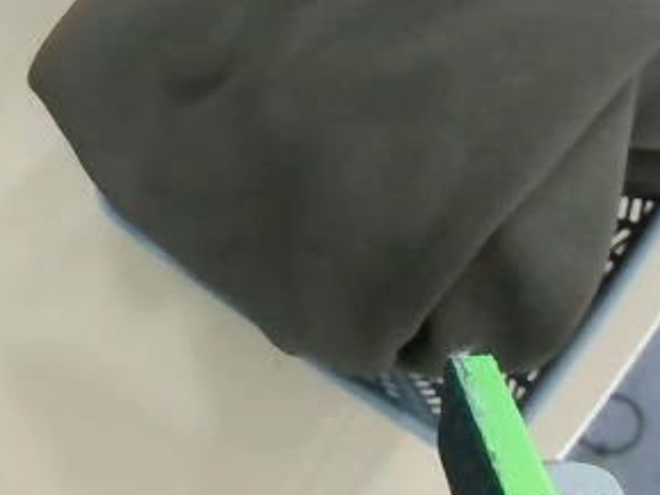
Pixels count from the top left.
the spot at pixel (503, 341) depth estimate: 259 mm.
viewer distance to the spot at pixel (446, 99): 237 mm.
the spot at pixel (124, 156) distance from lens: 293 mm.
